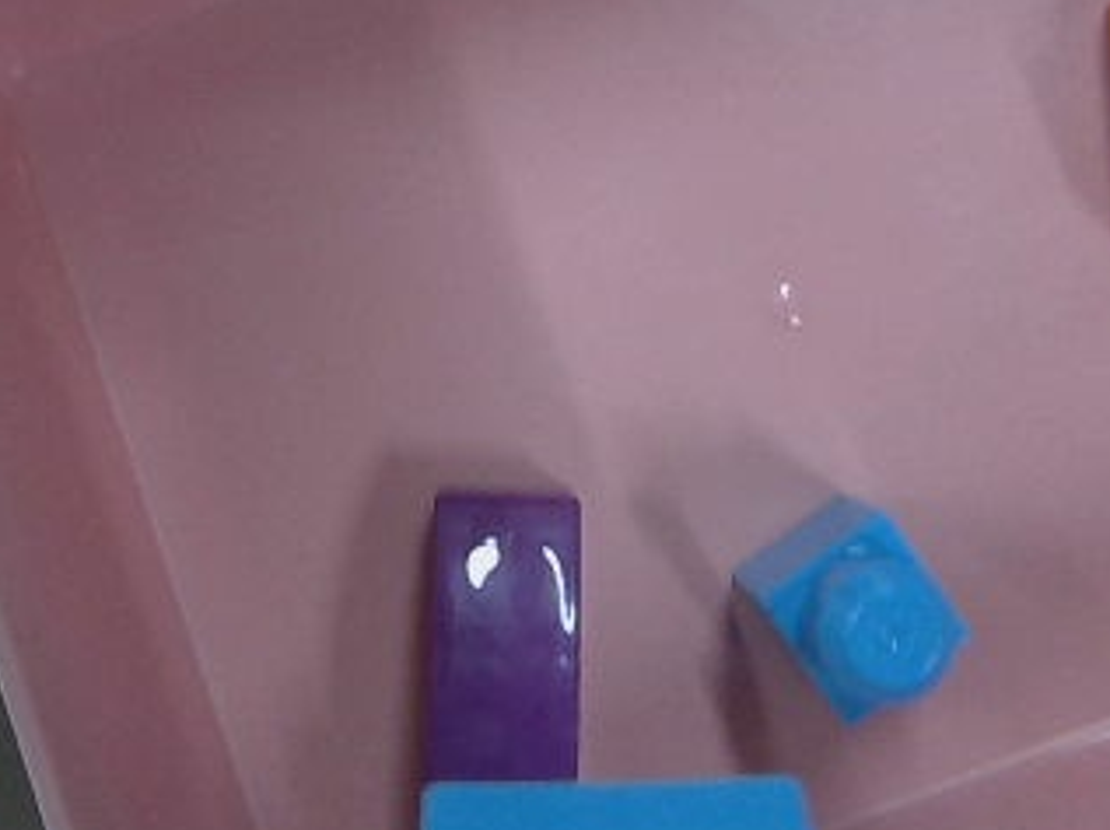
**Question:** The arm sets a ruler down so it separates the purple brick at <505, 548> from the tiny blue brick at <849, 597>. Which side of the ruler is the tiny blue brick at <849, 597> on in the image, right or left?
**Answer:** Right.

**Question:** Project the centers of the tiny blue brick at <849, 597> and the purple brick at <505, 548> onto the image's horizontal axis. Which end of the resulting interval, right or left, comes from the tiny blue brick at <849, 597>?
**Answer:** Right.

